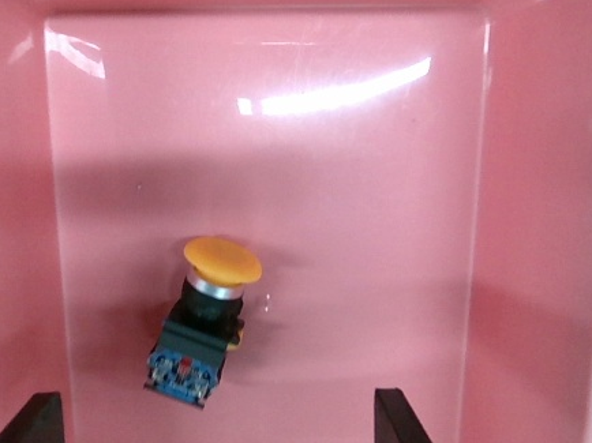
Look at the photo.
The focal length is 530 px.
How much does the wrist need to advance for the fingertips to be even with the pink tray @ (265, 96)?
About 10.7 centimetres.
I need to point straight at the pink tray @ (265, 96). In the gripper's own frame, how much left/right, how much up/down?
Right: 1.7 centimetres; up: 10.3 centimetres.
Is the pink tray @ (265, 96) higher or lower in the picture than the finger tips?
Higher.
